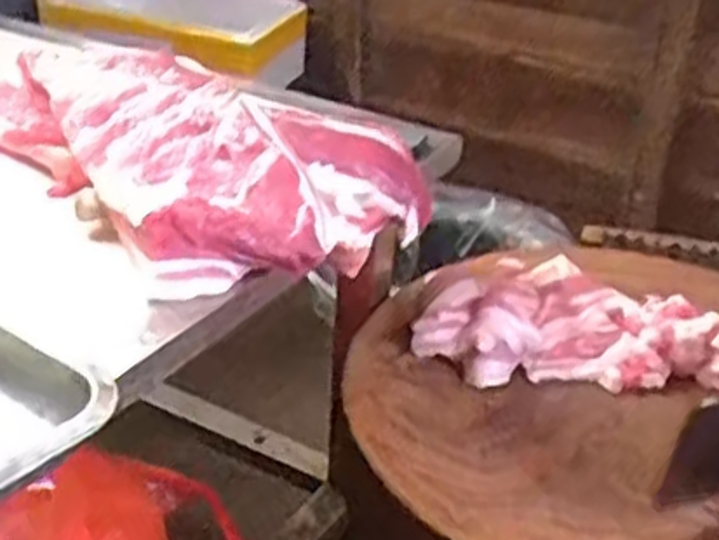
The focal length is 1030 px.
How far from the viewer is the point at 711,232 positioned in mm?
1341

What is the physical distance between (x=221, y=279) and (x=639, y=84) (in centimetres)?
80.7

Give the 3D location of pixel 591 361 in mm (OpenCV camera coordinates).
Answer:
(190, 75, 854)

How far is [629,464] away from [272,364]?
60.3 cm

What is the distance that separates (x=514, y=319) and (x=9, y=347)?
1.430 ft

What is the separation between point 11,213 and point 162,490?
316 millimetres

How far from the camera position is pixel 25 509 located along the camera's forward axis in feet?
2.149

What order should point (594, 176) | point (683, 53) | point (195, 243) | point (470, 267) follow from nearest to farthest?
point (195, 243) < point (470, 267) < point (683, 53) < point (594, 176)

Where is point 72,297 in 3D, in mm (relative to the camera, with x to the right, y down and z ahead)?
(-182, 17, 645)

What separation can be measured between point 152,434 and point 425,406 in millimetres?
445

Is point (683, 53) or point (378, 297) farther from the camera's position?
point (683, 53)

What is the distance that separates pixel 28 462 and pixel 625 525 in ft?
1.392

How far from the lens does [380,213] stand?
27.53 inches

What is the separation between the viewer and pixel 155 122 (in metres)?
0.707

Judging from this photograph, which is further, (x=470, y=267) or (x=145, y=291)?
(x=470, y=267)

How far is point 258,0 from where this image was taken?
4.971 feet

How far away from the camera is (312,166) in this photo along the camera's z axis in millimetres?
690

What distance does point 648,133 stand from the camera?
1308mm

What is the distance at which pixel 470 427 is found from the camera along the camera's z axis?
77.0 centimetres

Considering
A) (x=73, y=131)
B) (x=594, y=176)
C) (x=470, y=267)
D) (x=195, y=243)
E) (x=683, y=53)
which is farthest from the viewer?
(x=594, y=176)

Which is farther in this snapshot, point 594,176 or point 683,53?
point 594,176

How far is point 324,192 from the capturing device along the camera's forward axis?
0.679 meters

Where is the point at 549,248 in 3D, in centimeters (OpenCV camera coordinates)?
(21.8, -2.5, 119.1)
